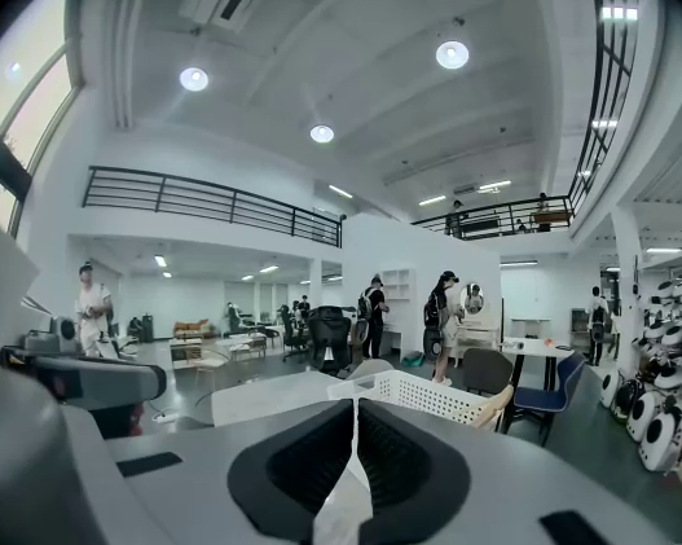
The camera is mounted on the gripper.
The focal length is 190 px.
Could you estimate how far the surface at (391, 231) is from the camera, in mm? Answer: The depth is 4018 mm.
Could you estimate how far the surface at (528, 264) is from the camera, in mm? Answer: The depth is 3582 mm.
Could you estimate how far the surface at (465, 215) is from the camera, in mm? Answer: The depth is 4464 mm.
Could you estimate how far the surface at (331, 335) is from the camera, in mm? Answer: The depth is 2049 mm.
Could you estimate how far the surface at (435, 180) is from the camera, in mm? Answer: The depth is 6134 mm.
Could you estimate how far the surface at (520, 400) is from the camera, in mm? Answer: The depth is 882 mm.
